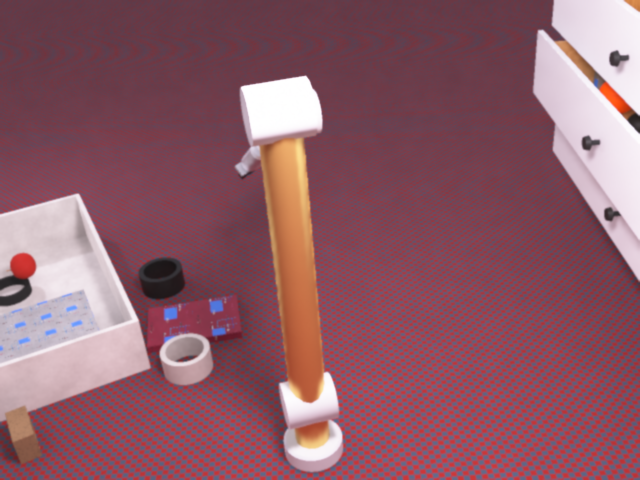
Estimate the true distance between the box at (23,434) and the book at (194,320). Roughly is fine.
42 cm
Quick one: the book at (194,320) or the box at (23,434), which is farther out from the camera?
the book
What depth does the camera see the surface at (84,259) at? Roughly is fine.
189 cm
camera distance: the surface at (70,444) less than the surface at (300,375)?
no
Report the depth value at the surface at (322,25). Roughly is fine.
339 cm
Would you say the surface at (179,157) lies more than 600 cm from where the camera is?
no
